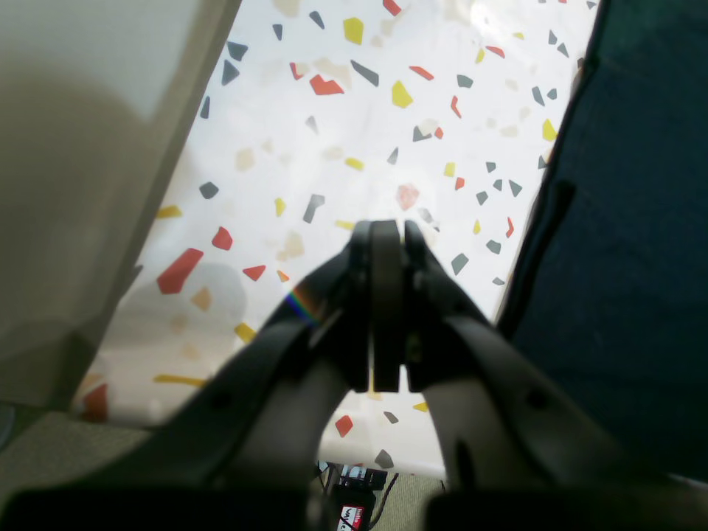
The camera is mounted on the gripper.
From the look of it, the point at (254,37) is 17.2 cm from the camera.
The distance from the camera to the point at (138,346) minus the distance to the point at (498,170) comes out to -6.3 cm.
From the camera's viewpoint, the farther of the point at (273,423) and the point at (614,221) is the point at (614,221).
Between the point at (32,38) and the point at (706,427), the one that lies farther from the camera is the point at (706,427).
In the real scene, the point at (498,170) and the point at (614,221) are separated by 9.7 cm, point to point.
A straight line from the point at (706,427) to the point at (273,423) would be 36.5 cm long.
